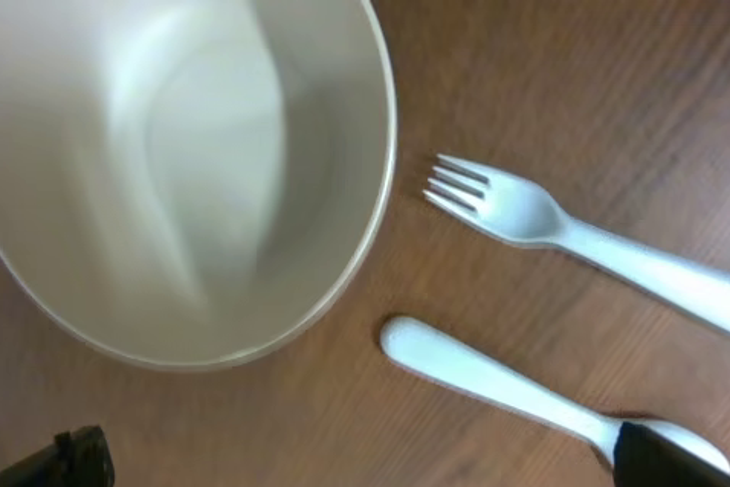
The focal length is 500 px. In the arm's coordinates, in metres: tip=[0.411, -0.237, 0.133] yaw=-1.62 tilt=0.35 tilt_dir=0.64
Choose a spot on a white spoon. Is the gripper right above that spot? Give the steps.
White spoon: at (420, 348)
Going straight down, the gripper lands at: (418, 301)
Error right in the image ≈ 0.001 m
Error up in the image ≈ -0.022 m
Image right, in the arm's axes = (cos(yaw), sin(yaw)) = (cos(-1.62), sin(-1.62)) = (-0.049, -0.999)
Image up, in the arm's axes = (-sin(yaw), cos(yaw)) = (0.999, -0.049)
Move = error right × image right + error up × image up = 0.001 × (-0.049, -0.999) + (-0.022) × (0.999, -0.049) = (-0.022, 0.000) m
Target = tip + move = (0.411, -0.237) + (-0.022, 0.000) = (0.389, -0.237) m
Distance to move = √((-0.022)² + 0.000²) = 0.022 m
Lined up (within 0.02 m)? 0.022 ≥ 0.02, so no
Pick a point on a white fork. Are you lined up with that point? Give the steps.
White fork: at (492, 199)
Going straight down, the gripper lands at: (418, 301)
Error right in the image ≈ 0.030 m
Error up in the image ≈ 0.047 m
Image right, in the arm's axes = (cos(yaw), sin(yaw)) = (cos(-1.62), sin(-1.62)) = (-0.049, -0.999)
Image up, in the arm's axes = (-sin(yaw), cos(yaw)) = (0.999, -0.049)
Move = error right × image right + error up × image up = 0.030 × (-0.049, -0.999) + 0.047 × (0.999, -0.049) = (0.045, -0.032) m
Target = tip + move = (0.411, -0.237) + (0.045, -0.032) = (0.456, -0.269) m
Distance to move = √(0.045² + (-0.032)²) = 0.055 m
Lined up (within 0.02 m)? 0.055 ≥ 0.02, so no
